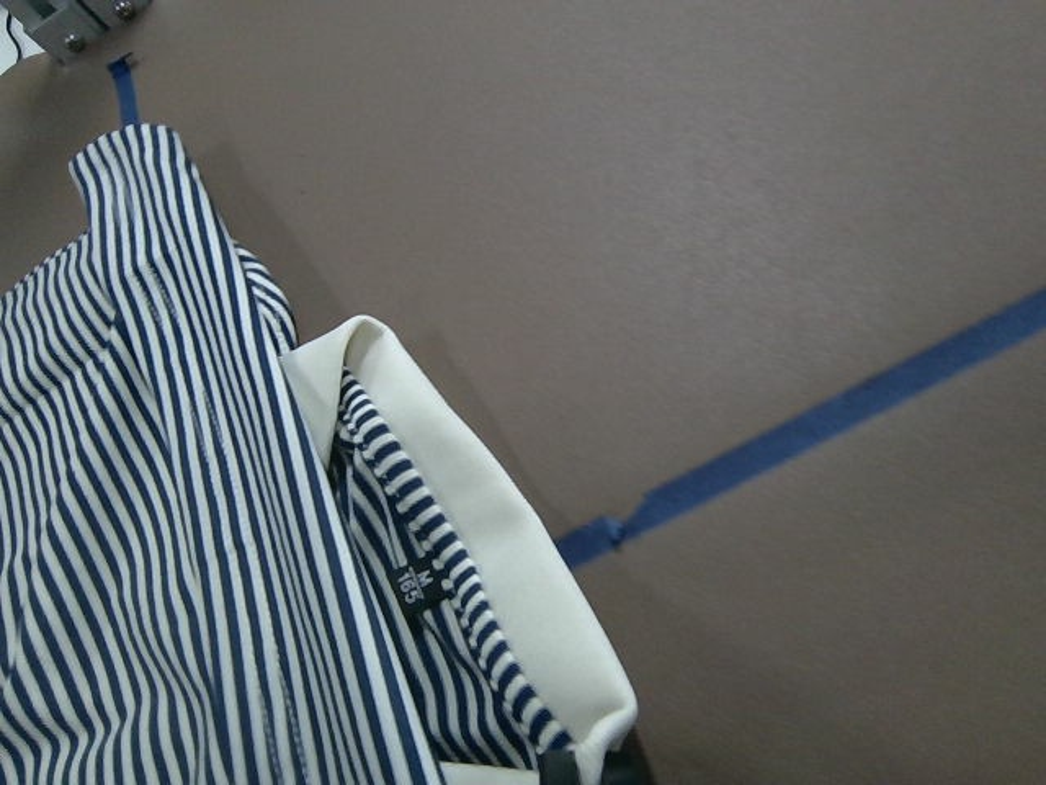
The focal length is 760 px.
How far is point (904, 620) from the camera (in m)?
0.17
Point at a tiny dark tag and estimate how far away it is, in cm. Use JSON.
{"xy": [415, 581], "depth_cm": 19.6}
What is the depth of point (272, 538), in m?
0.20
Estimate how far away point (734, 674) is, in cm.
18.0
